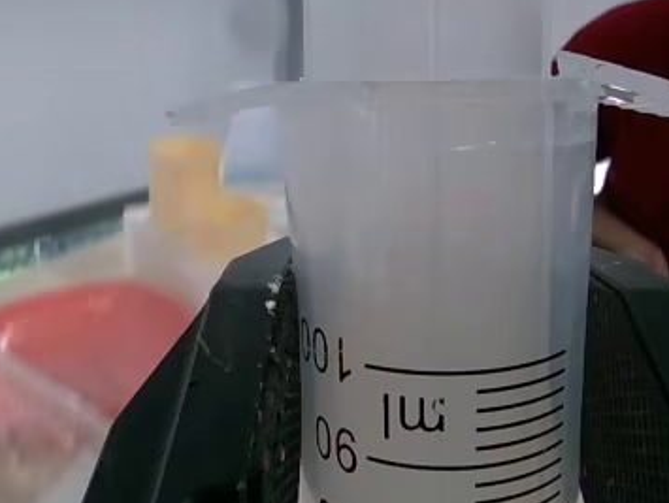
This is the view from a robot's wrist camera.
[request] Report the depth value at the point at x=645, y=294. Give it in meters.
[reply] 0.079
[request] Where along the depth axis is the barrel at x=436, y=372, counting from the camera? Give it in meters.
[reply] 0.078
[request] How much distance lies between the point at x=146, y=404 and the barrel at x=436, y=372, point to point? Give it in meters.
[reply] 0.029
